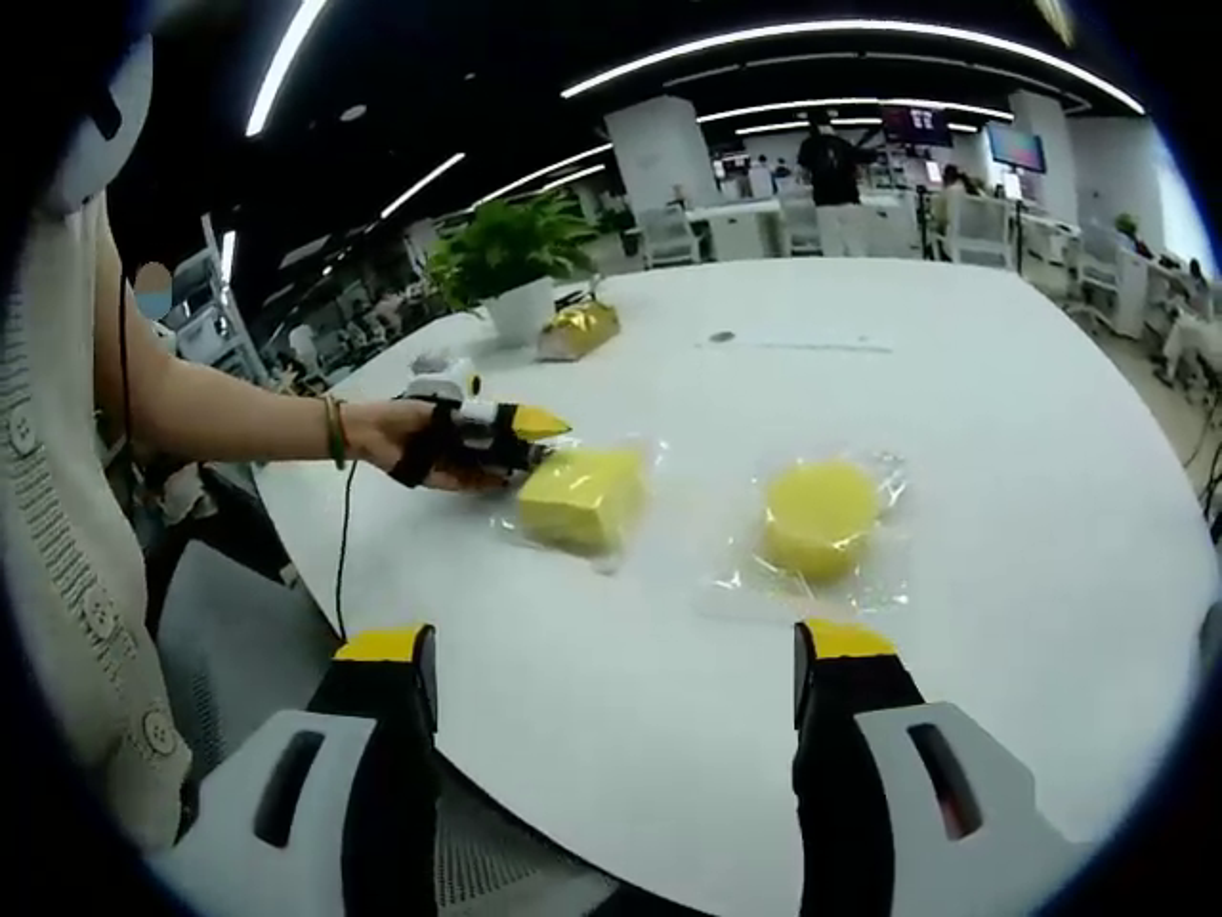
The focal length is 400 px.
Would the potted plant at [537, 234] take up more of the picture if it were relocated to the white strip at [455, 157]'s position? no
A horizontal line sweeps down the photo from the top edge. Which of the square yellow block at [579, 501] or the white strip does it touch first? the white strip
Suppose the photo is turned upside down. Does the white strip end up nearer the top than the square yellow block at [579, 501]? no
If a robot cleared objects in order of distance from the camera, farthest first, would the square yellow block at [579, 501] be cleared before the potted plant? no
